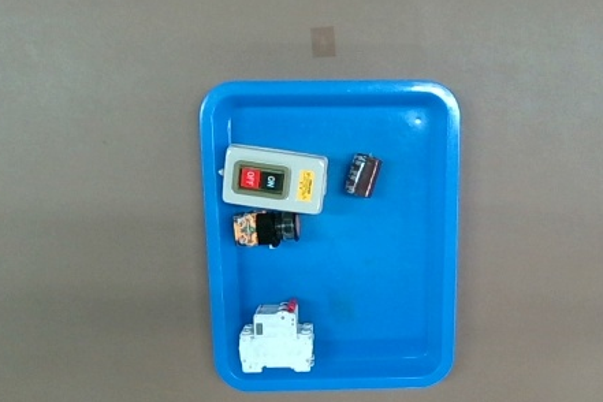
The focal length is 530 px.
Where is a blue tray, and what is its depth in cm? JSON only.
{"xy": [371, 268], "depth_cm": 59.5}
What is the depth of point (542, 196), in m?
0.59
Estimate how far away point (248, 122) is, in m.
0.56
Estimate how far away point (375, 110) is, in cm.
56.0
